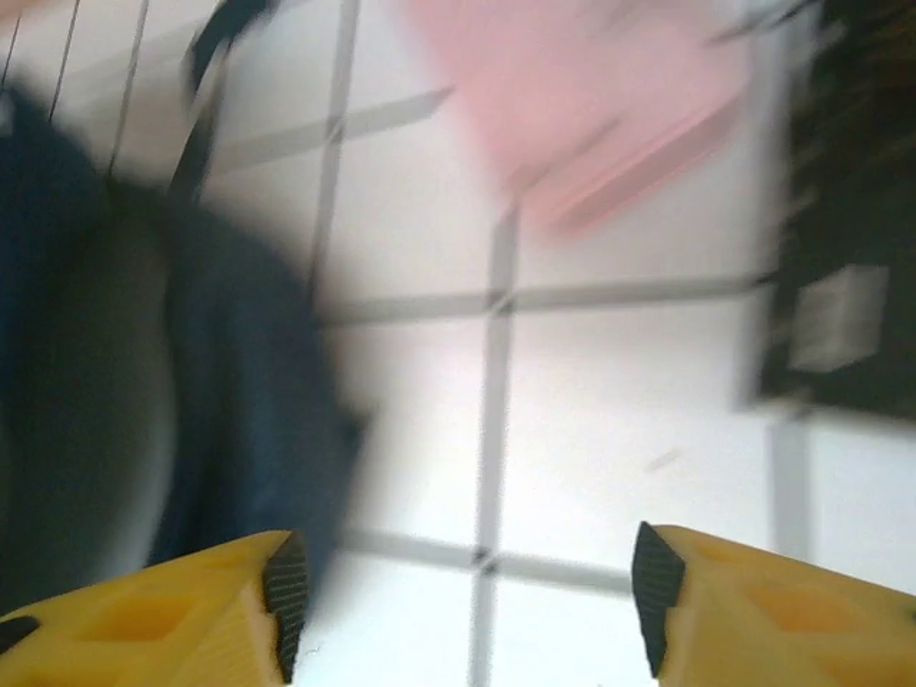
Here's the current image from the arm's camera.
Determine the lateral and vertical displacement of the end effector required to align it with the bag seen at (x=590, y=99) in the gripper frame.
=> right by 5.1 cm; up by 6.1 cm
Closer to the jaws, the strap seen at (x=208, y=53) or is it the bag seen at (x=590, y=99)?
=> bag
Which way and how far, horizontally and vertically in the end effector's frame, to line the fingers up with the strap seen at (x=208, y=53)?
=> left by 16.0 cm; up by 8.2 cm
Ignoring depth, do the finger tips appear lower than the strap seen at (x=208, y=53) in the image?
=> yes
